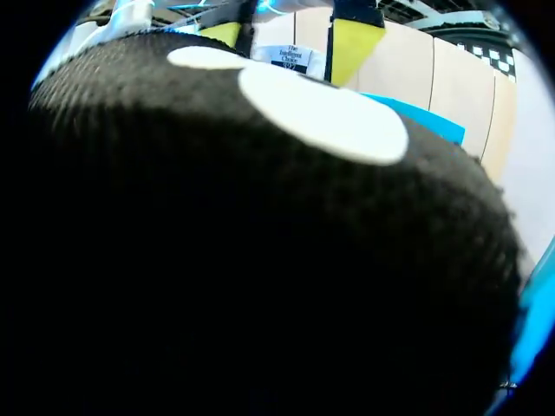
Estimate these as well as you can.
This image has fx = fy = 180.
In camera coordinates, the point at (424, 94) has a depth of 117.7 centimeters.
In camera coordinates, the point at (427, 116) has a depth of 29.6 centimeters.
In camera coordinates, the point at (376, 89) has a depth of 135.6 centimeters.
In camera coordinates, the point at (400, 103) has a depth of 28.7 centimeters.
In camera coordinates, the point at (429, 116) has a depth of 29.4 centimeters.
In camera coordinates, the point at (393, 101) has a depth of 29.0 centimeters.
